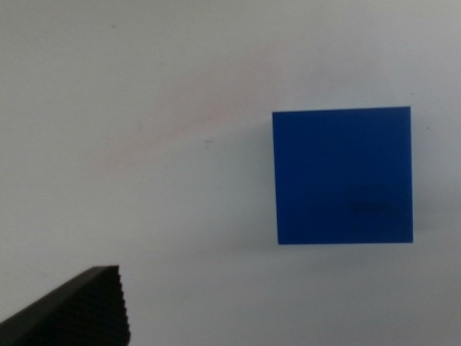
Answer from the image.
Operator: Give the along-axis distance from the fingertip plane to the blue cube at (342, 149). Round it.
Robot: Approx. 6 cm.
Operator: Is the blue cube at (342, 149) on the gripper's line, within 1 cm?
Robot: No.
